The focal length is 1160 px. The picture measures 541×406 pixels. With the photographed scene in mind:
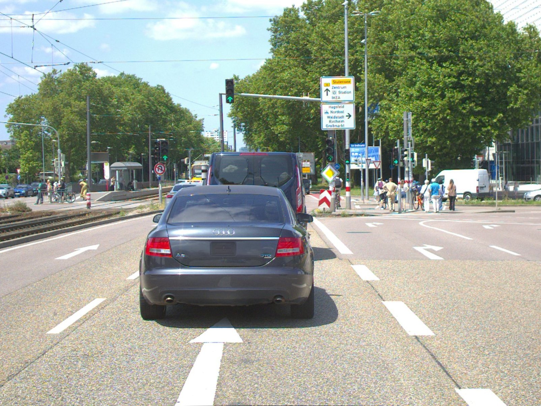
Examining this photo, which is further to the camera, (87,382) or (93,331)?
(93,331)

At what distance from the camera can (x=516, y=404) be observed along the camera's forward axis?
7848mm

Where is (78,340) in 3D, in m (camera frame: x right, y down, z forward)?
(-1.80, 1.27, 10.87)

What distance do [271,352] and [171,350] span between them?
890 millimetres

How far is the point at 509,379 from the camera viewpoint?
887cm

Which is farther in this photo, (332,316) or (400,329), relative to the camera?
(332,316)

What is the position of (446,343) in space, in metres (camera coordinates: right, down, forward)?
(1.64, 1.30, 10.78)

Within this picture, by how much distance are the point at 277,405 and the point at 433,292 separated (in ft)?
26.1

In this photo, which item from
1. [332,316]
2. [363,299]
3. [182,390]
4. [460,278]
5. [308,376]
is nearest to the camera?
[182,390]

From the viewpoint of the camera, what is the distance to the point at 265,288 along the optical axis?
11.4m

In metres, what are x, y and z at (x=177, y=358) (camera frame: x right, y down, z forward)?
(-0.78, 1.31, 9.81)

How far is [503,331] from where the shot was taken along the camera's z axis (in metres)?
11.7

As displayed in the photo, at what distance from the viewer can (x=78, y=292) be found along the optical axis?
1525cm

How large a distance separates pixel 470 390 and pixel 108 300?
22.1ft

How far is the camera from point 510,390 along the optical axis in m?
8.35

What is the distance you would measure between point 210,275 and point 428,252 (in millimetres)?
13017

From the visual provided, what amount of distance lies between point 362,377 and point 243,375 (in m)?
0.92

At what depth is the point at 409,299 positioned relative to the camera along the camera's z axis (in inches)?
574

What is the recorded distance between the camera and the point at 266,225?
11526 millimetres

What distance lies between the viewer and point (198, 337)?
435 inches

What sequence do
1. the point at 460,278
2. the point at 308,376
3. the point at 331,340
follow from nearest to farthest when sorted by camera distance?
1. the point at 308,376
2. the point at 331,340
3. the point at 460,278

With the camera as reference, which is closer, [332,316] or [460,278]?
[332,316]

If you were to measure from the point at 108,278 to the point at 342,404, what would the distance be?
10.2 meters
